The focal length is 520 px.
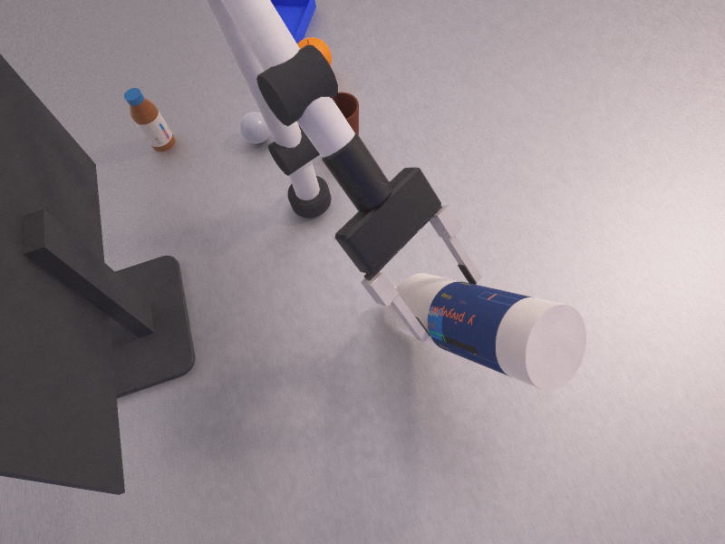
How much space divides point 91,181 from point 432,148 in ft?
1.90

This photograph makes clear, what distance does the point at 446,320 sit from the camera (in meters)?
0.60

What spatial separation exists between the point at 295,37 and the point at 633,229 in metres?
0.75

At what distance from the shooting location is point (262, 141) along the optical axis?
3.224ft

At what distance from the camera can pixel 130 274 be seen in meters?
0.88

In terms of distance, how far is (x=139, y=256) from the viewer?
90.9 centimetres

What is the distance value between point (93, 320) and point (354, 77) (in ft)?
2.20

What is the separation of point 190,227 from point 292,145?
27.4 cm

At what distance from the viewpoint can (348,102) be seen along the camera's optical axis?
36.46 inches

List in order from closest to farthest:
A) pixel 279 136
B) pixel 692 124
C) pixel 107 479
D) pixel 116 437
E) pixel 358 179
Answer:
pixel 358 179
pixel 107 479
pixel 116 437
pixel 279 136
pixel 692 124

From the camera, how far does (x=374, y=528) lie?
0.68 metres

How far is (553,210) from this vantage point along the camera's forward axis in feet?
2.83

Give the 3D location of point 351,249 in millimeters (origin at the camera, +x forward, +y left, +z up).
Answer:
(557, 12, 24)

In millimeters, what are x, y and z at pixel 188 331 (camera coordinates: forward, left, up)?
(823, 272, -93)

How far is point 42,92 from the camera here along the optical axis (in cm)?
113.2

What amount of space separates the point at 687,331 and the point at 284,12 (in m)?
1.01

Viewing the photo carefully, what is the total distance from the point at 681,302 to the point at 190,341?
2.423ft

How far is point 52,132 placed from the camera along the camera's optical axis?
2.510 feet

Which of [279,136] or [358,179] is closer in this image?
[358,179]

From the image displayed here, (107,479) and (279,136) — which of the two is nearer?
(107,479)

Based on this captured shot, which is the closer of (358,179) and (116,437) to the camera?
(358,179)

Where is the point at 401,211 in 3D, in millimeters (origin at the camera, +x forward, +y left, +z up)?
(576, -42, 66)

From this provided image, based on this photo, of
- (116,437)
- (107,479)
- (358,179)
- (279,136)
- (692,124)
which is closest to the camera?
(358,179)
